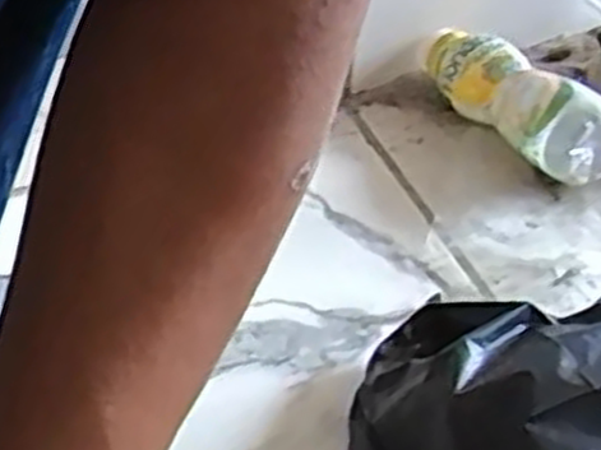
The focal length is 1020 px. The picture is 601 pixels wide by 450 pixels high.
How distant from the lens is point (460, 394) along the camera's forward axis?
0.468 metres

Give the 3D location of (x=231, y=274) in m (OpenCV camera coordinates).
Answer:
(-0.019, 0.014, 0.276)

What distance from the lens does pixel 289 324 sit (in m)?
0.628

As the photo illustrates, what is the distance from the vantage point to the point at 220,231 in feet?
0.876

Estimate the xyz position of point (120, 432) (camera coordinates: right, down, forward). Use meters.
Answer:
(-0.049, 0.056, 0.272)

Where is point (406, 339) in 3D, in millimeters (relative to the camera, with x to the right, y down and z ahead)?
(59, 65, 573)

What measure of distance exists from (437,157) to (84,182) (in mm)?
525

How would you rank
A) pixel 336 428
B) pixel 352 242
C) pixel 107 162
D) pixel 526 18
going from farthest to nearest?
pixel 526 18
pixel 352 242
pixel 336 428
pixel 107 162

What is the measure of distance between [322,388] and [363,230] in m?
0.151

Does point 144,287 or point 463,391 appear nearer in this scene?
point 144,287

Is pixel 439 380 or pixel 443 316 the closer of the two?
pixel 439 380

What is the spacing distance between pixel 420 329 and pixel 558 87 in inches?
8.83

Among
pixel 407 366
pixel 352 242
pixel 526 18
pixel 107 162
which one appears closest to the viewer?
pixel 107 162

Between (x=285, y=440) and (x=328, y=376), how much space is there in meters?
0.053

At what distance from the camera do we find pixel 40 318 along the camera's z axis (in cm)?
28.3

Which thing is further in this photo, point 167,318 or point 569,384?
point 569,384

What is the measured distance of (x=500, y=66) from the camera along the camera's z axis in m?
0.758

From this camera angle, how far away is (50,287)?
28.0cm

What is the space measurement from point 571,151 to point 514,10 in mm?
306

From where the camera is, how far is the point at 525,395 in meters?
0.457

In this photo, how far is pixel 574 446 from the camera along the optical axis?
17.03 inches

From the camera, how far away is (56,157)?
287 millimetres

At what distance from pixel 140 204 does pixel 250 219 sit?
0.030 metres
